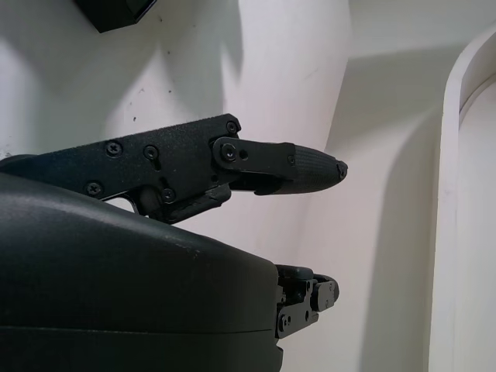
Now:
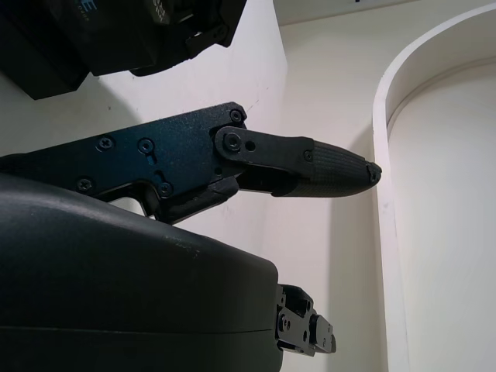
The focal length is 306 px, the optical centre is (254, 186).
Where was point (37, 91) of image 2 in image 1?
[103, 23]
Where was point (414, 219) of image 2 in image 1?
[479, 213]
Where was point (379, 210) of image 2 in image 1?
[439, 197]
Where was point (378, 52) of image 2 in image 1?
[461, 25]
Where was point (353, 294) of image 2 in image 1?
[398, 284]
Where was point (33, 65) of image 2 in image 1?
out of view
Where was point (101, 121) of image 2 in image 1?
[159, 64]
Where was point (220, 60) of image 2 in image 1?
[281, 21]
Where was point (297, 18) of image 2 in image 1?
out of view
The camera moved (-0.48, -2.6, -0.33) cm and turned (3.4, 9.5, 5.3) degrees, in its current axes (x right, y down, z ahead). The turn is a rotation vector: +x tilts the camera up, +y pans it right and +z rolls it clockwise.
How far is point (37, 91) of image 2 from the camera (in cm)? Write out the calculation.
In image 1: (103, 23)
Lens distortion: small
Corrected for the turn = (103, 23) rotated by (-3.4, -9.5, -5.3) degrees = (24, 48)
Disparity in y = 48 - 91 = -43 px
Pixels from centre = 48 - 186 = -138 px
Depth = (focal length × move down - pixels from centre × move ahead) / disparity = (306 × (-2.6) - (-138) × (-0.33)) / (-43) = (-795.6 - 45.54) / (-43) = -841.14 / (-43) = 19.6 cm
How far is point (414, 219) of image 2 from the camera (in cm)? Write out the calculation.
In image 1: (479, 213)
Lens distortion: small
Corrected for the turn = (479, 213) rotated by (-3.4, -9.5, -5.3) degrees = (412, 211)
Disparity in y = 211 - 219 = -8 px, too small to triangulate
Estimated depth ≈ 92.5 cm
